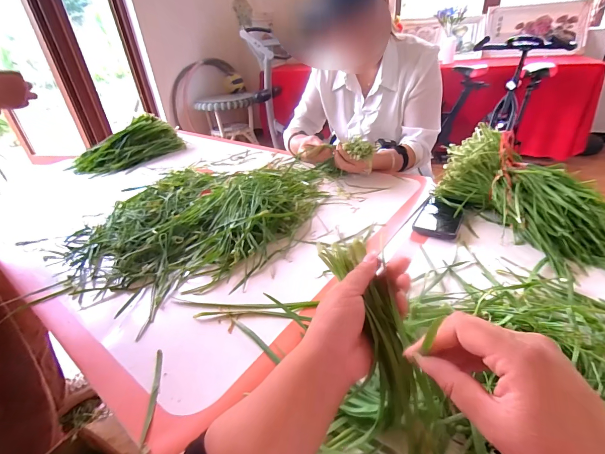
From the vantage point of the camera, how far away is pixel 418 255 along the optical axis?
54.7 centimetres

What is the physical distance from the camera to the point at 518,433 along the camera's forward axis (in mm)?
182

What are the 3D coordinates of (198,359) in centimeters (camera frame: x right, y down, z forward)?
(-13.6, 17.2, 40.8)

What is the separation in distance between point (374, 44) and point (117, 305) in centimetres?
93.3

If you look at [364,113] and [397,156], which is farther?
[364,113]

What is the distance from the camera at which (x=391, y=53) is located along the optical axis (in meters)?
0.918

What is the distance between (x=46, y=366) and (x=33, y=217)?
19.15 inches

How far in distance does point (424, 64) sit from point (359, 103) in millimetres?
208

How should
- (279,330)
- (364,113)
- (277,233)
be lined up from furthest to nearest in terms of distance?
(364,113)
(277,233)
(279,330)

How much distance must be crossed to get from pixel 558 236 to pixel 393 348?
1.362 feet

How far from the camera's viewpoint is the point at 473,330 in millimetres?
211

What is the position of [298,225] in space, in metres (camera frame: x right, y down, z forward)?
(-0.008, -0.003, 0.646)

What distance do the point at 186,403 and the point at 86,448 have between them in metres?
0.653

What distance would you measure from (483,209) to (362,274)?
0.461m

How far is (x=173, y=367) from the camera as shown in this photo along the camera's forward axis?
403 millimetres

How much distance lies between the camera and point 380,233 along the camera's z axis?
0.616 m

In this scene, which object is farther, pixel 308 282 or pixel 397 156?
pixel 397 156

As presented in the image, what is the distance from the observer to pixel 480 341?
0.206 m

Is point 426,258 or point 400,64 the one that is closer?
point 426,258

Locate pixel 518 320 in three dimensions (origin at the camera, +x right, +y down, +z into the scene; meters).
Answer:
(0.258, 0.111, 0.375)

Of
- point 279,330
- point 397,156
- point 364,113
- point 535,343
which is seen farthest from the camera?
point 364,113

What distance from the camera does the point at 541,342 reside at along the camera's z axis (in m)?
0.198

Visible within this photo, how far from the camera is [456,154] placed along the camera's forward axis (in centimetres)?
67.9
